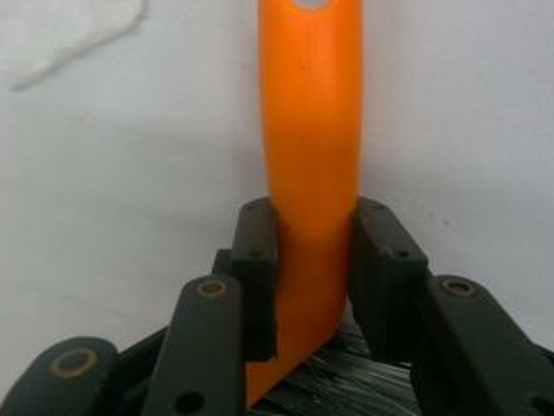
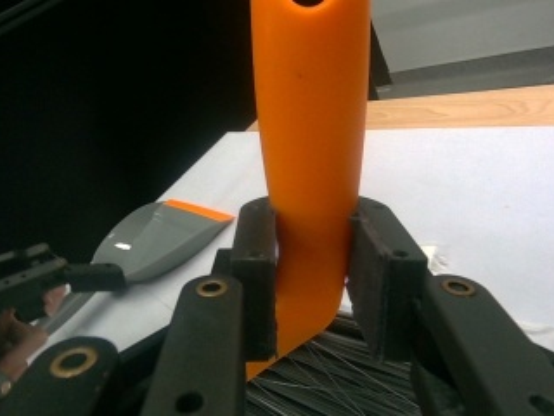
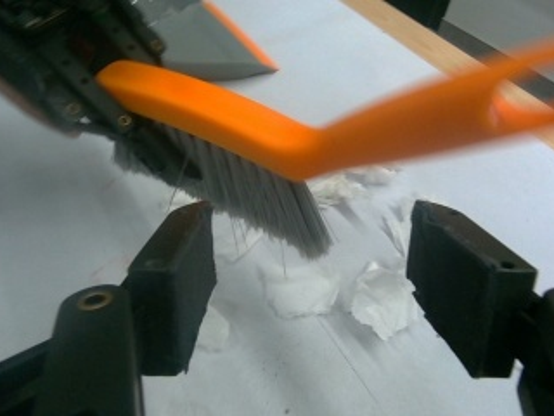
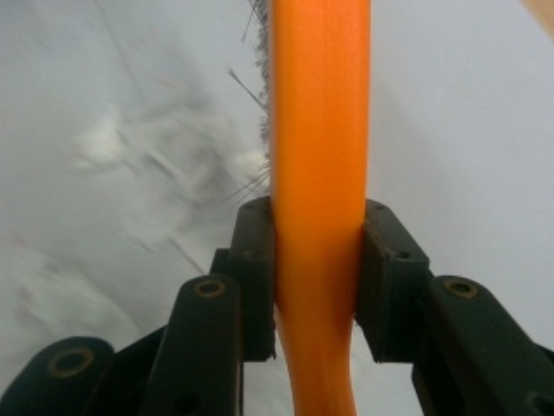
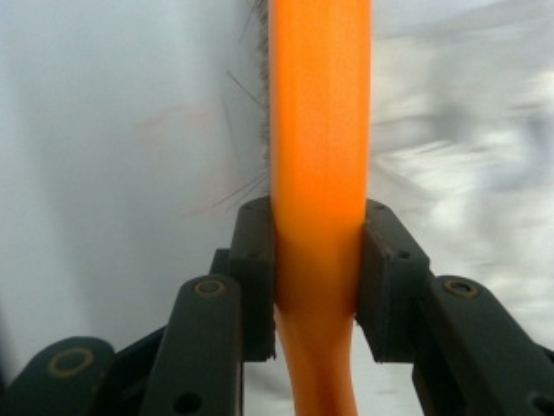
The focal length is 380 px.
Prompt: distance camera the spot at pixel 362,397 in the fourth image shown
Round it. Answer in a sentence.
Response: The spot at pixel 362,397 in the fourth image shown is at a depth of 8in.

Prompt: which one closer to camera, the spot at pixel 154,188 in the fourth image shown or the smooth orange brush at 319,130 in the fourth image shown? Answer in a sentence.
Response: Comparing the spot at pixel 154,188 in the fourth image shown and the smooth orange brush at 319,130 in the fourth image shown, the smaller distance from the camera belongs to the smooth orange brush at 319,130 in the fourth image shown.

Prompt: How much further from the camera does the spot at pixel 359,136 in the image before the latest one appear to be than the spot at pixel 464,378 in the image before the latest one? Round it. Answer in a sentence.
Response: Behind the spot at pixel 464,378 in the image before the latest one, at a greater camera distance, sits the spot at pixel 359,136 in the image before the latest one, by 1in.

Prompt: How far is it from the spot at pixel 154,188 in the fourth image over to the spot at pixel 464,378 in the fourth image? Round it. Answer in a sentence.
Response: The real-world distance between the spot at pixel 154,188 in the fourth image and the spot at pixel 464,378 in the fourth image is approximately 8in.

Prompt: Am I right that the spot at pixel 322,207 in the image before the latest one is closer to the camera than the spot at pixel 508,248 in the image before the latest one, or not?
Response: Yes

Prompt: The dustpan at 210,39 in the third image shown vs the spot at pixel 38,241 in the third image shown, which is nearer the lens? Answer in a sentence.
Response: Of the dustpan at 210,39 in the third image shown and the spot at pixel 38,241 in the third image shown, nearest the camera position is the spot at pixel 38,241 in the third image shown.

